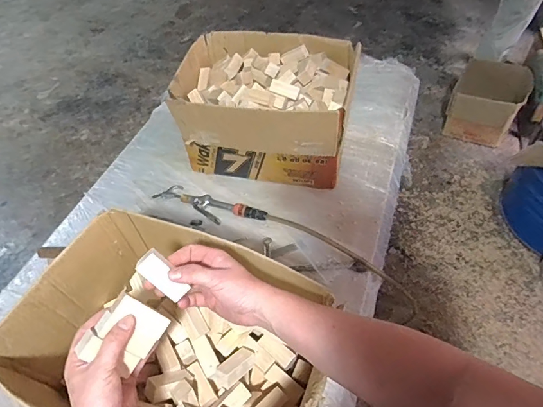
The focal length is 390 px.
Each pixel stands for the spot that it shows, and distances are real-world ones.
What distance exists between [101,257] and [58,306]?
0.296 feet

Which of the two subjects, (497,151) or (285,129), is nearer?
(285,129)

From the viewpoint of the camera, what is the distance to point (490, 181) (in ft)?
6.15

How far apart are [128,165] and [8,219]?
1381 mm

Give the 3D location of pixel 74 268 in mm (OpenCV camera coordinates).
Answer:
(-286, 94, 562)

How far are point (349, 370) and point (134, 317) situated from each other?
0.23 m

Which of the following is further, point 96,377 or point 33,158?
point 33,158

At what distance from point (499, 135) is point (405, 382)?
1.95m

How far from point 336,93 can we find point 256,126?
0.654ft

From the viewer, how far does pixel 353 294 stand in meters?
0.72

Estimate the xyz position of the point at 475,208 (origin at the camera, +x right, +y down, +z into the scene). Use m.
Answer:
(0.936, 0.025, 1.785)

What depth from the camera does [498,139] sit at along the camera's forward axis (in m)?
1.95

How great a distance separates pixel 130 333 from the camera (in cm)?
40.6

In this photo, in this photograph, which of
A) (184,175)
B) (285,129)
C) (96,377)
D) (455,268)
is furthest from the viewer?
(455,268)

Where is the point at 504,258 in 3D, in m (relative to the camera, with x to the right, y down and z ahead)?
(0.965, 0.228, 1.612)

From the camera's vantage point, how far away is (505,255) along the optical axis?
162.2cm

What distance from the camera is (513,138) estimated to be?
1.94m

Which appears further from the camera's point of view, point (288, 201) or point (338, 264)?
point (288, 201)

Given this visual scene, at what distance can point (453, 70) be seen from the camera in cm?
246.9

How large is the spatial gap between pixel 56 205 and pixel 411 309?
179.0cm

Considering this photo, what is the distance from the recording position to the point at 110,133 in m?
2.37

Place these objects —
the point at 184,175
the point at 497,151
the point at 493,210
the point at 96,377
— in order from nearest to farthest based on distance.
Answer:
the point at 96,377 < the point at 184,175 < the point at 493,210 < the point at 497,151

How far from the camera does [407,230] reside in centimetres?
174.5
